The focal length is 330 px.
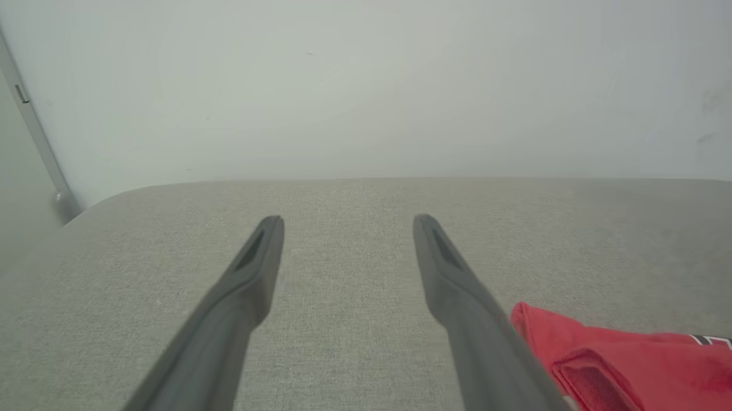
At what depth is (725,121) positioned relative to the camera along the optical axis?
68.0 centimetres

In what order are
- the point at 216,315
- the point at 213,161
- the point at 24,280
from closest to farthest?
1. the point at 216,315
2. the point at 24,280
3. the point at 213,161

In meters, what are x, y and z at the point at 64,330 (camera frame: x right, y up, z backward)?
(-0.237, -0.099, -0.248)

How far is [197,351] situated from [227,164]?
69.4cm

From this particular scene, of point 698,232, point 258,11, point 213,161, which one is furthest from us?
point 213,161

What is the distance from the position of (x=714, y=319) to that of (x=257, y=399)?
36.0cm

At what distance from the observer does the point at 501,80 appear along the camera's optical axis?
0.619 m

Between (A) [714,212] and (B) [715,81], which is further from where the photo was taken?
(B) [715,81]

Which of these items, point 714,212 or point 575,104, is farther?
point 575,104

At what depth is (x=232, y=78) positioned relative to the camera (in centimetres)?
60.4

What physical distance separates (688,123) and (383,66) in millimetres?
665

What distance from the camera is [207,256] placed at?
0.325 meters

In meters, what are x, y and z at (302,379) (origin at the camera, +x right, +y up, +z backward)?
(-0.042, -0.116, -0.219)

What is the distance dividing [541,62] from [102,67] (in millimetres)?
813

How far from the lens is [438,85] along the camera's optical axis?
0.620m

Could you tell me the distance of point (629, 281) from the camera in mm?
299

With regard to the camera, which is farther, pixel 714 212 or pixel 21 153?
pixel 21 153

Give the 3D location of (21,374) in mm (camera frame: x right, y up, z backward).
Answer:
(-241, -119, -215)

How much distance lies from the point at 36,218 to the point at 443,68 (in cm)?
85.5

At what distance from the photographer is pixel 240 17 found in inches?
21.76

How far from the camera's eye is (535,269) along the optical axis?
31.0 cm

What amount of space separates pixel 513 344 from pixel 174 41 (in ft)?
2.298

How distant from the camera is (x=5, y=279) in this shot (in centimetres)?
30.5
